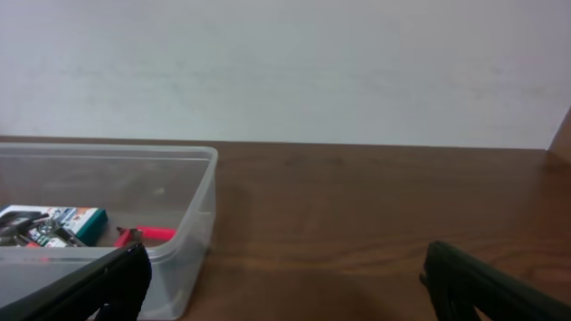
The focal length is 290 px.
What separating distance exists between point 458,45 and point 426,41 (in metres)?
0.060

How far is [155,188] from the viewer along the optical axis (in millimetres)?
406

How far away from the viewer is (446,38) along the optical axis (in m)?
0.533

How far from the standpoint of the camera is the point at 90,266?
0.073 meters

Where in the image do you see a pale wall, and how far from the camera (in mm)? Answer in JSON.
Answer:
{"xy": [284, 61], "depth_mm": 552}

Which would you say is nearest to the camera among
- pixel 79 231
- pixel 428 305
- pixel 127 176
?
pixel 428 305

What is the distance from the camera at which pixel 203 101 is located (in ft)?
1.937

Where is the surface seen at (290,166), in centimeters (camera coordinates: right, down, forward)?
(1.0, 1.1, 53.9)

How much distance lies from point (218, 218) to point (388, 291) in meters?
0.230

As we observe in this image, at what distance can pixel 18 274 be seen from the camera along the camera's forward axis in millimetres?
229

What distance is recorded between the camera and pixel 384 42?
0.536 metres

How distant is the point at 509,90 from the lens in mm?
575

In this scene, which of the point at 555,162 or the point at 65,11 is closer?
the point at 65,11

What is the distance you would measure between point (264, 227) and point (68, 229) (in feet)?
0.766

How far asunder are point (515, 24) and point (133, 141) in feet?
2.519

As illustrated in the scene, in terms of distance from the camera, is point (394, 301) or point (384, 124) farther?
point (384, 124)

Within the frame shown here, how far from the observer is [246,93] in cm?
58.3

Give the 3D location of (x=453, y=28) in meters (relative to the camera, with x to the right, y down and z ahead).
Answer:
(0.302, -0.237, 0.525)
